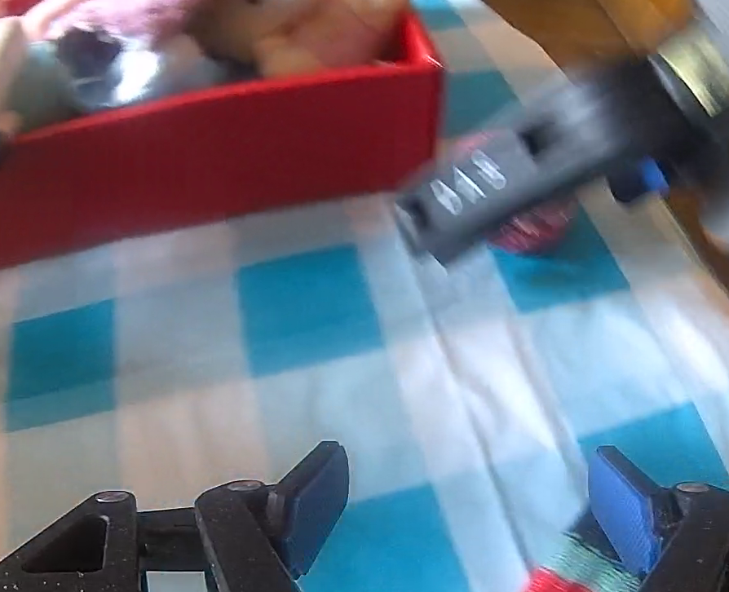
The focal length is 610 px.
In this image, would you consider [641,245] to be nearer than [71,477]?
No

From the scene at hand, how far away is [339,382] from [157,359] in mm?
76

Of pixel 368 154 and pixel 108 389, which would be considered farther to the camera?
pixel 368 154

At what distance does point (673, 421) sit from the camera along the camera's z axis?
0.699ft

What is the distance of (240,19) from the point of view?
261mm

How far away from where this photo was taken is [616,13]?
34.77 inches

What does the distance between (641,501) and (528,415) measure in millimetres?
125

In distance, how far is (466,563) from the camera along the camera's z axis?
0.616ft

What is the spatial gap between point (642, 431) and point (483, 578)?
0.277ft

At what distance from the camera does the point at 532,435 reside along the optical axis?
21.3 cm

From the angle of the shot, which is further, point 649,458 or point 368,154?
point 368,154

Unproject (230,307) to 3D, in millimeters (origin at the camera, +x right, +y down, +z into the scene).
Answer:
(-57, 5, 252)

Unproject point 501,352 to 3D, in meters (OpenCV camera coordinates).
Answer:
(0.054, 0.022, 0.235)

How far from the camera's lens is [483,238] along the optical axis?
15.6cm

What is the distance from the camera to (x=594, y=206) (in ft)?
0.92

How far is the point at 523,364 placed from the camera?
9.10 inches

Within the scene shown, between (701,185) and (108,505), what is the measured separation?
0.494 feet

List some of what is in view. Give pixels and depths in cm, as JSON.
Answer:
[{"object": "striped sock", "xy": [576, 583], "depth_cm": 17.8}]
